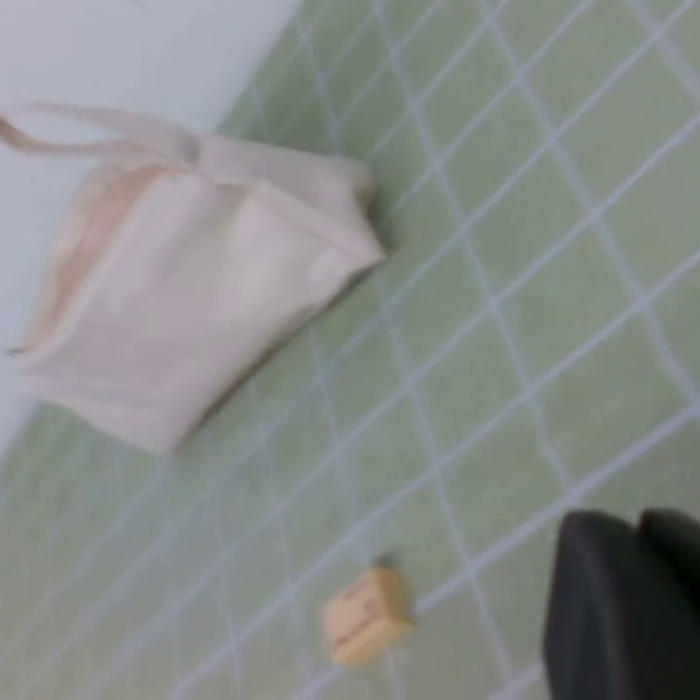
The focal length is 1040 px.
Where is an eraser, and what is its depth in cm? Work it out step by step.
Pixel: (364, 616)
Edge pixels: (345, 588), (391, 644)
Apparent span = √((391 − 345)² + (644 − 588)²) = 72 px
Actual span ≈ 2.8 cm
Depth = focal length × actual span / apparent span = 1040 × 2.8 / 72 = 40.4 cm
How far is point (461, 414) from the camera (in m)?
0.375
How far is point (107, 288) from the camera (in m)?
0.432
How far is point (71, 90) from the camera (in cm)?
60.9
